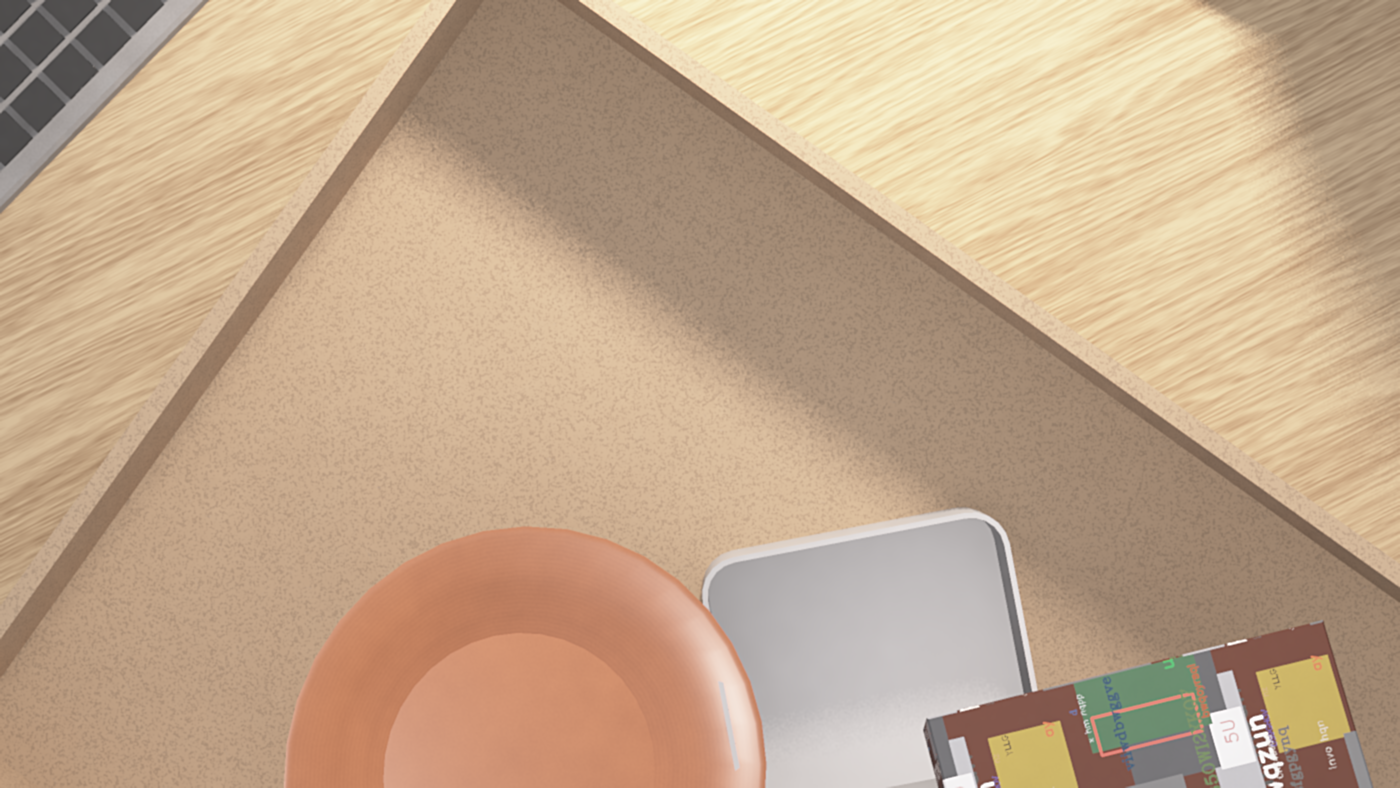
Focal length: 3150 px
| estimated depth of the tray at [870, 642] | 1.3 m |
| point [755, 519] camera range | 1.3 m |
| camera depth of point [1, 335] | 1.3 m |
